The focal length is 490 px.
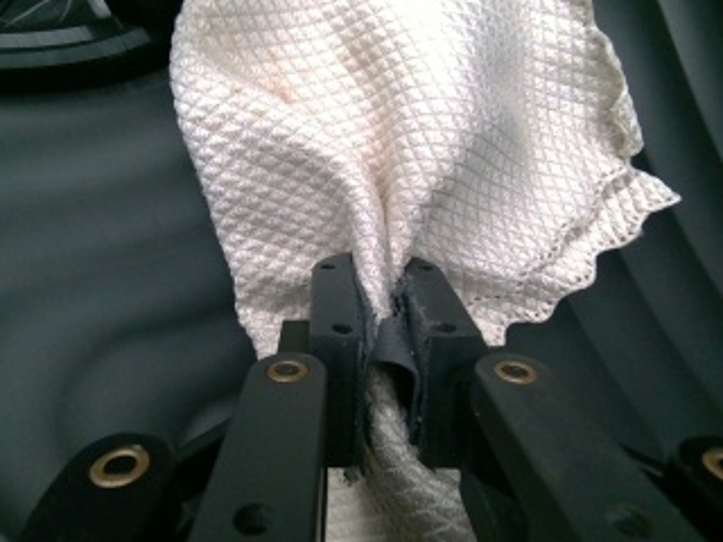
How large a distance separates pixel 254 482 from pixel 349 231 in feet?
0.20

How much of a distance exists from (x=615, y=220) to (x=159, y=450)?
5.29 inches

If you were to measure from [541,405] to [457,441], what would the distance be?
0.02m

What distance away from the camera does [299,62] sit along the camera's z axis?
0.11 m

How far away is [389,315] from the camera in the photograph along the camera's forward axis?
0.311 ft

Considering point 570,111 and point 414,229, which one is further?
point 570,111

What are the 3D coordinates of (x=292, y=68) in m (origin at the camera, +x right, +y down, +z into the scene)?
(-0.015, -0.045, 0.107)

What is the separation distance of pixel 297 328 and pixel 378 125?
0.05 meters

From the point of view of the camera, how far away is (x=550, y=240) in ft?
0.44

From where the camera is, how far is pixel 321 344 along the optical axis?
0.08m

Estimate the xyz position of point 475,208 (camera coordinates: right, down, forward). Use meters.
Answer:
(0.026, -0.015, 0.117)

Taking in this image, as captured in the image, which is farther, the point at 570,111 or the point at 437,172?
the point at 570,111

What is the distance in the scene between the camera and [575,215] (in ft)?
0.45

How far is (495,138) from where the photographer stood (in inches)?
4.56

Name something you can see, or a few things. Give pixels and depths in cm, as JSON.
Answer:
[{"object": "white cloth", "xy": [394, 145], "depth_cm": 10.1}]

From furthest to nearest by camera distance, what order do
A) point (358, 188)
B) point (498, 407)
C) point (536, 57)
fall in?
point (536, 57)
point (358, 188)
point (498, 407)

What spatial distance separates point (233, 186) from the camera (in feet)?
0.33

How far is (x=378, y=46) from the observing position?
0.10 m
